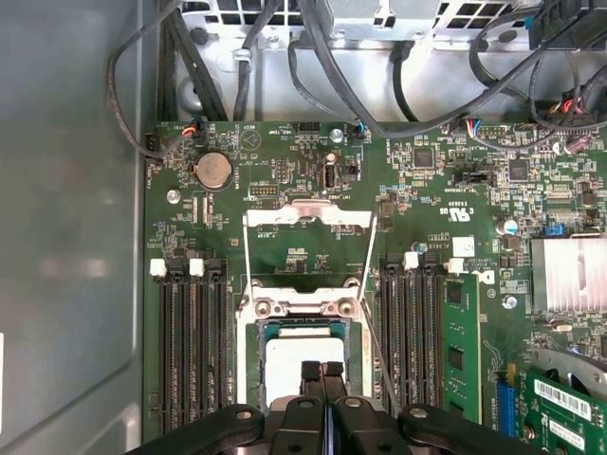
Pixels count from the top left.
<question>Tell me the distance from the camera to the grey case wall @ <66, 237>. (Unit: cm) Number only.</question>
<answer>14.3</answer>
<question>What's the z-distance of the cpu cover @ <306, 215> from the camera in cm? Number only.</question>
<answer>21.2</answer>
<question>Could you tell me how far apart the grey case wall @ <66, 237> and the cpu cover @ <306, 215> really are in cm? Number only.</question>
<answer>11.6</answer>
